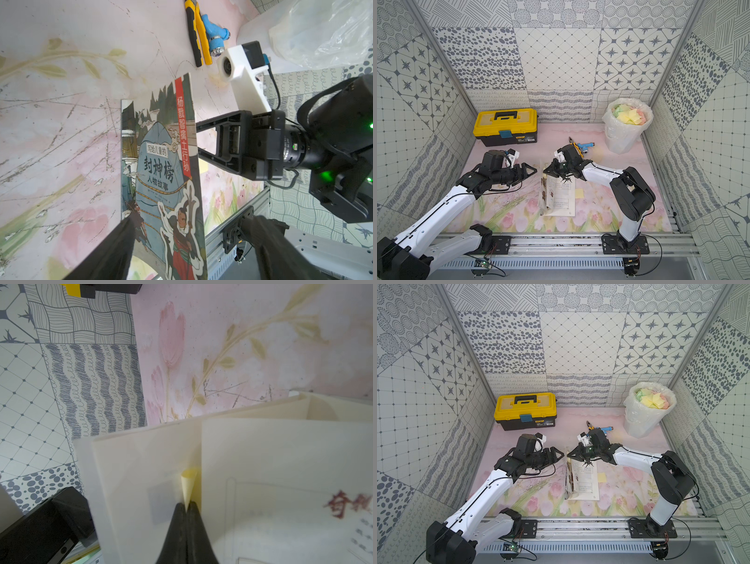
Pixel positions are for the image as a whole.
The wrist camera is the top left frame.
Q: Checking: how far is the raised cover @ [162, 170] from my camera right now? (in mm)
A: 174 mm, roughly.
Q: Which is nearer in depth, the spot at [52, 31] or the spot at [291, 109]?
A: the spot at [52, 31]
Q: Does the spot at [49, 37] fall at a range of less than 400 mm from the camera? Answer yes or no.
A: yes
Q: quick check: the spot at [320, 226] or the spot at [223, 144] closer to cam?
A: Should be the spot at [223, 144].
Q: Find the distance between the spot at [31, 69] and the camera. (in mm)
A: The spot at [31, 69] sits about 183 mm away.
